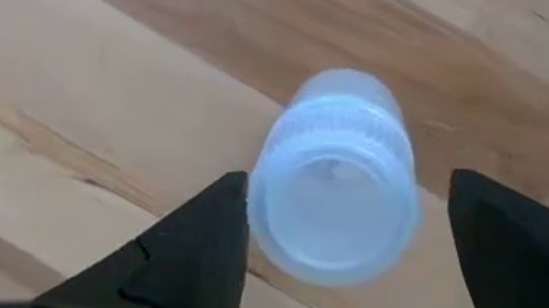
In camera coordinates, the surface at column 135, row 46 has a depth of 15.9 centimetres.
The camera is separated from the surface at column 448, row 52 by 14.5 centimetres.
The image puts the surface at column 420, row 25 at a depth of 14.4 centimetres.
